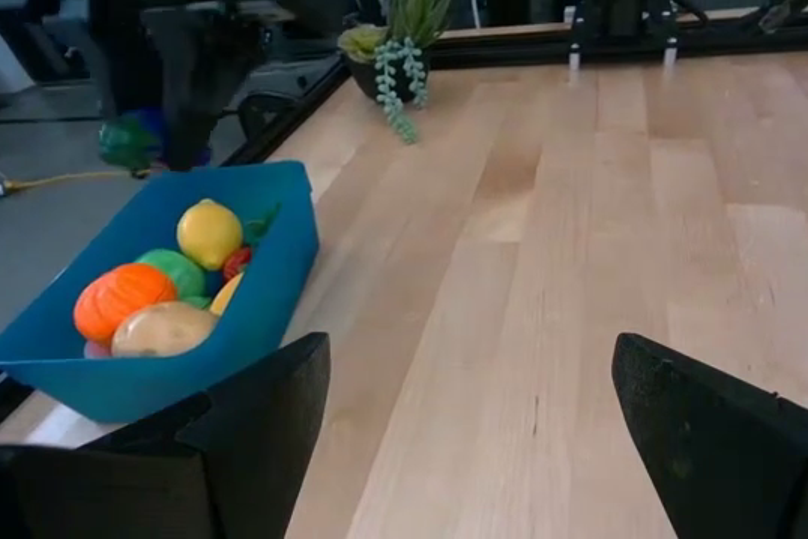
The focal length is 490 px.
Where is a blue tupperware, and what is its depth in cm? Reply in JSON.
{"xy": [271, 255], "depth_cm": 29.3}
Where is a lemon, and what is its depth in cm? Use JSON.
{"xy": [211, 233], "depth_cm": 33.7}
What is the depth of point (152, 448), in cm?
5.9
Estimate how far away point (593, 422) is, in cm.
23.9
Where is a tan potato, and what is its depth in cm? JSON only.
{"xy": [167, 329], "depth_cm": 24.2}
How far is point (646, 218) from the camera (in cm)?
35.2
